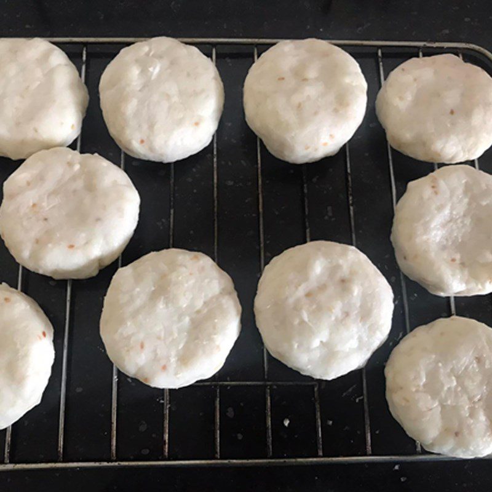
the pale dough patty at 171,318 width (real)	2.7 inches.
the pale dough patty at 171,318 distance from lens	16.6 inches.
